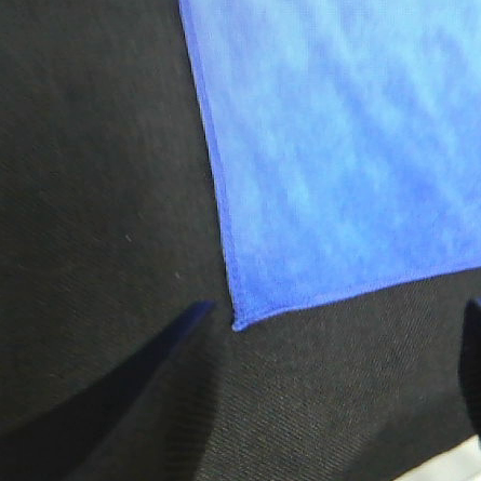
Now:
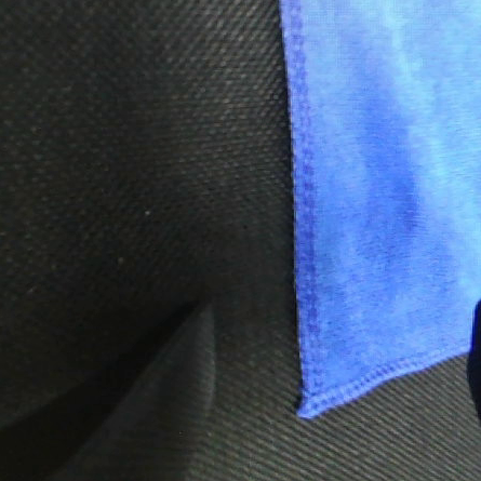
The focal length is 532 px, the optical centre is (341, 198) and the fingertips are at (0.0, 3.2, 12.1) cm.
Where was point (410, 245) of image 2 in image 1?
[293, 232]
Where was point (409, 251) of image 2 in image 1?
[292, 236]
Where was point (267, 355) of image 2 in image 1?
[213, 301]
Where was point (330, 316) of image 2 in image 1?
[246, 272]
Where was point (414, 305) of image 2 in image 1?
[301, 268]
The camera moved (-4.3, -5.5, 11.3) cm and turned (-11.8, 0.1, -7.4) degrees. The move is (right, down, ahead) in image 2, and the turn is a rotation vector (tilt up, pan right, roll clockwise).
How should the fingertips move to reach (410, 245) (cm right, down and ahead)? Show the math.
Same point in image 1: (293, 232)
Lens distortion: small
With the camera's turn undone = (293, 232) rotated by (11.8, -0.1, 7.4) degrees = (295, 116)
Parallax in y = 116 - 245 = -129 px
Pixels from centre = 116 - 198 = -82 px
Depth = (focal length · move down - pixels from centre · move ahead) / parallax = (532 · (-5.5) - (-82) · 11.3) / (-129) = (-2926 - (-926.6)) / (-129) = -1999.4 / (-129) = 15.5 cm
Right of the camera = (x - centre x) · depth / focal length = (410 - 341) · 15.5 / 532 = 2.0 cm
Down from the camera = (y - centre y) · depth / focal length = (245 - 198) · 15.5 / 532 = 1.4 cm
From the fingertips = (right, down, depth) - fingertips = (2.0, 1.4, 15.5) - (0.0, 3.2, 12.1) = (2.0, -1.8, 3.4) cm
Between the fingers? no
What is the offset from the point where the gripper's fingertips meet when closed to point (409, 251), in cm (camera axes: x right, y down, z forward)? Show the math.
Same point in image 1: (292, 236)
Lens distortion: small
With the camera's turn undone = (292, 236) rotated by (11.8, -0.1, 7.4) degrees = (293, 119)
Parallax in y = 119 - 251 = -132 px
Pixels from centre = 119 - 198 = -79 px
Depth = (focal length · move down - pixels from centre · move ahead) / parallax = (532 · (-5.5) - (-79) · 11.3) / (-132) = (-2926 - (-892.7)) / (-132) = -2033.3 / (-132) = 15.4 cm
Right of the camera = (x - centre x) · depth / focal length = (409 - 341) · 15.4 / 532 = 2.0 cm
Down from the camera = (y - centre y) · depth / focal length = (251 - 198) · 15.4 / 532 = 1.5 cm
From the fingertips = (right, down, depth) - fingertips = (2.0, 1.5, 15.4) - (0.0, 3.2, 12.1) = (2.0, -1.7, 3.3) cm
Between the fingers? no
